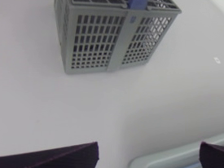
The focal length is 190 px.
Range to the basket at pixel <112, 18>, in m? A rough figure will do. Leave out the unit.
0.21
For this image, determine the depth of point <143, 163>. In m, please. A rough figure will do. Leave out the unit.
0.18
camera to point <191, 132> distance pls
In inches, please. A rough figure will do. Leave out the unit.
10
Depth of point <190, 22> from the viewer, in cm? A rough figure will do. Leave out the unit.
47
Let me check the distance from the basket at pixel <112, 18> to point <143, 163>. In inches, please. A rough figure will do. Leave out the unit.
7
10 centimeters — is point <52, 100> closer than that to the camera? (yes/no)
no
